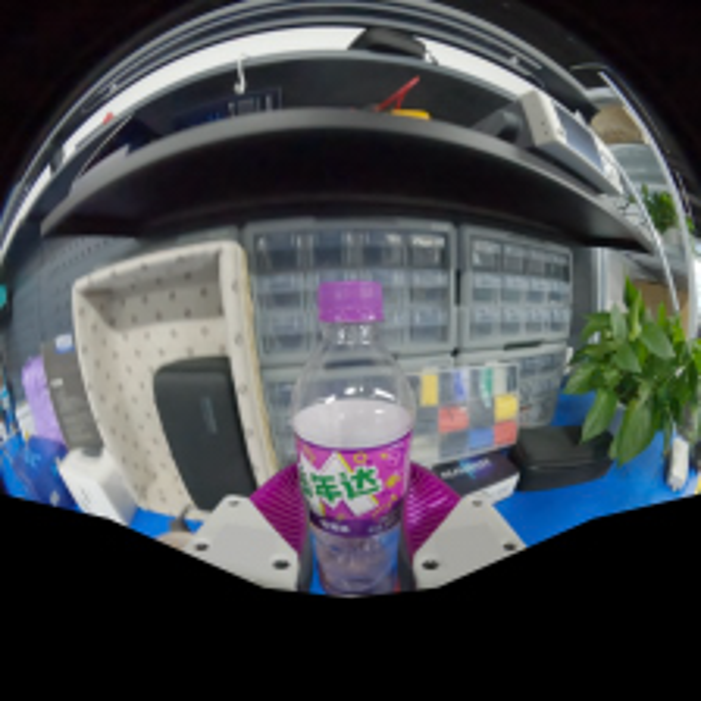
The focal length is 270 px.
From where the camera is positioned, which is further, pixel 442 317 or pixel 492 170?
pixel 442 317

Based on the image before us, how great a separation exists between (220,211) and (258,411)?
0.382 meters

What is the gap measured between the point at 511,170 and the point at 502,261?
6.50 inches

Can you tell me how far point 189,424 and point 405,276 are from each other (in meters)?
0.314

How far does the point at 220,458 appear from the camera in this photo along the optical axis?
0.266 meters

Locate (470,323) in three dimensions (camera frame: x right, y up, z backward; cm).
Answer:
(17.5, 3.7, -37.3)

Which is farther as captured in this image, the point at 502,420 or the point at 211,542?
the point at 502,420

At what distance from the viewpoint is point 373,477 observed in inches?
3.83

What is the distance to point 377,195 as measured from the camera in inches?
17.36

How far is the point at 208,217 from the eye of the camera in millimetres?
421

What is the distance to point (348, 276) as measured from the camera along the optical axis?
1.091 feet

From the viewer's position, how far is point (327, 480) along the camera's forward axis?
9.9 cm

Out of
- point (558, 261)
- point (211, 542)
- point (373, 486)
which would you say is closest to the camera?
point (211, 542)

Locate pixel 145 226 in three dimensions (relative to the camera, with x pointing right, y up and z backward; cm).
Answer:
(-41.2, 24.5, -38.4)

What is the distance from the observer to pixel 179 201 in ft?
1.025

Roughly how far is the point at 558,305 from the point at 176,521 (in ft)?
2.197

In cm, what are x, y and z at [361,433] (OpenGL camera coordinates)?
(0.4, -3.0, -9.4)

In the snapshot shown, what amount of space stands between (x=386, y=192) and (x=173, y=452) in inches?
19.97

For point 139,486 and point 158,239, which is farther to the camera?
point 158,239

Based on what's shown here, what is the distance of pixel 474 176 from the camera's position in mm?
267

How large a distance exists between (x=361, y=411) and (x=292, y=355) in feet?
0.862

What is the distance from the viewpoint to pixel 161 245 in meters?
0.420

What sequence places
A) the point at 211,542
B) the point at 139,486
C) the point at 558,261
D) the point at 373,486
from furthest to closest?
1. the point at 558,261
2. the point at 139,486
3. the point at 373,486
4. the point at 211,542
